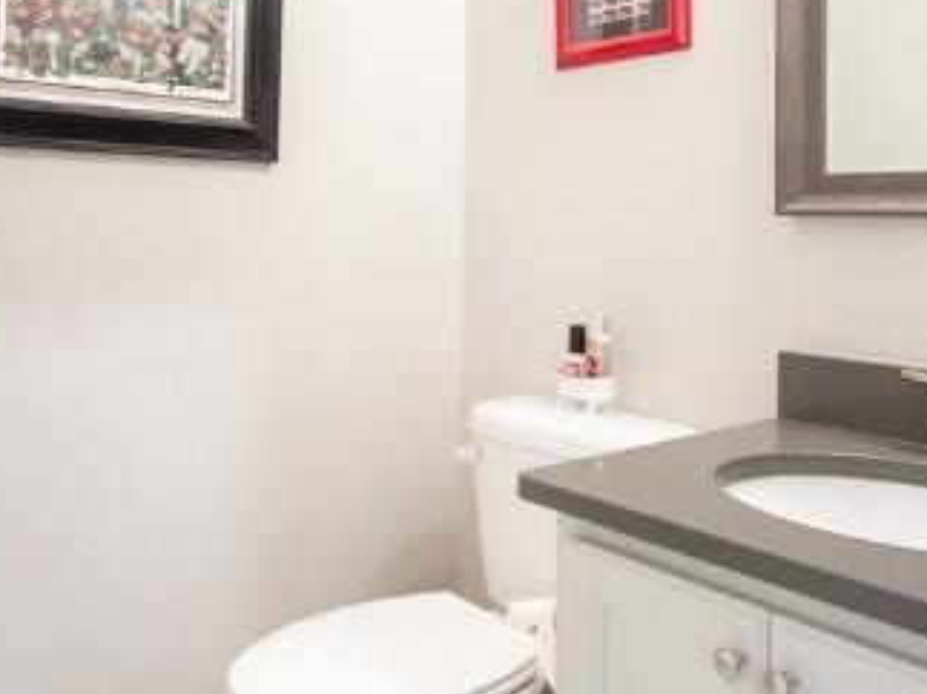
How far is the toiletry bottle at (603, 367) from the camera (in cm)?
166.8
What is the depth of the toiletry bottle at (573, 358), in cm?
166.5
